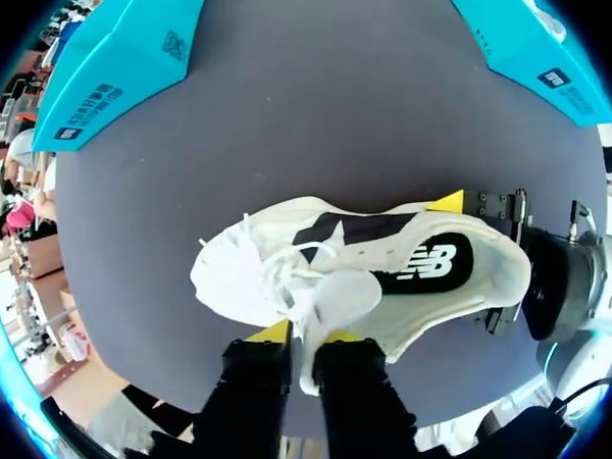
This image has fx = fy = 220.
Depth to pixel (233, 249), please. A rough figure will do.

6 in.

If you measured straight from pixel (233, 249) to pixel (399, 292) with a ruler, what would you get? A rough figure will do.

6 in.

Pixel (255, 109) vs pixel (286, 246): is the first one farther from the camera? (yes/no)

Yes.

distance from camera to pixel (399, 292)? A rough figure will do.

7 in.

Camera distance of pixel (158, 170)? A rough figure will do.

9 in.

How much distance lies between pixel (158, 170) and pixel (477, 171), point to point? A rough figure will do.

15 in.

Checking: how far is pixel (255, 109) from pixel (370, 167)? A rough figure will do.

5 in.

